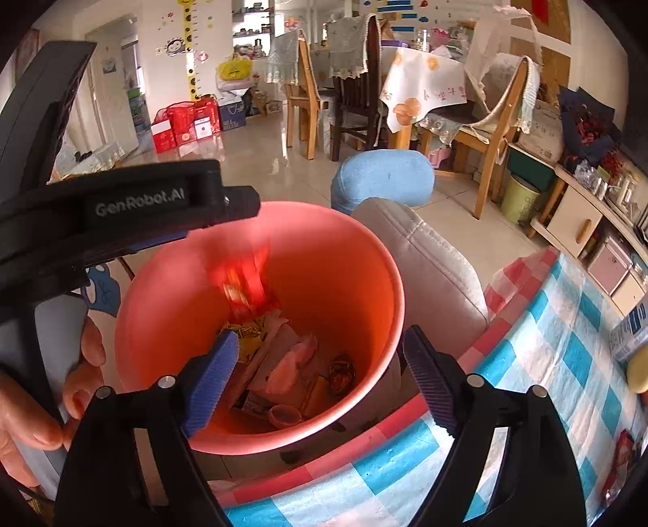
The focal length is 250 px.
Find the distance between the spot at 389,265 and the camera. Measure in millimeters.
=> 177 mm.
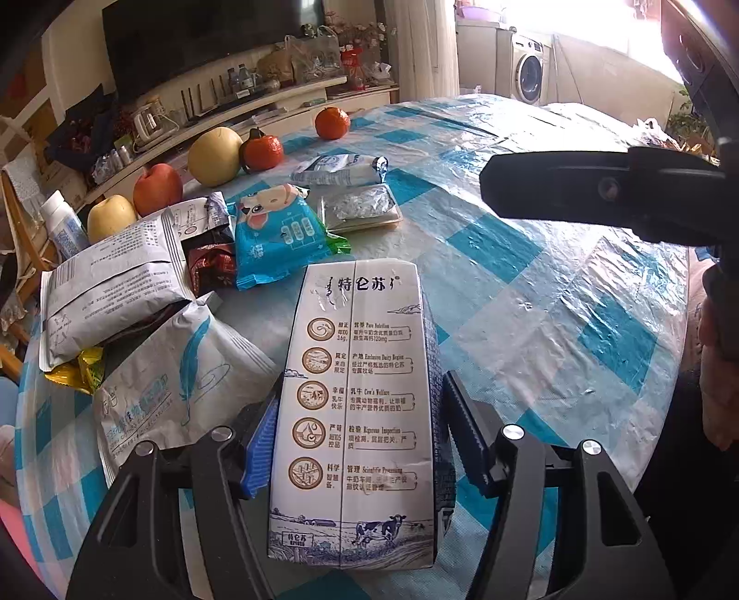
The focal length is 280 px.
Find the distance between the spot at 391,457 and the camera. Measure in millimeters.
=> 82 mm.
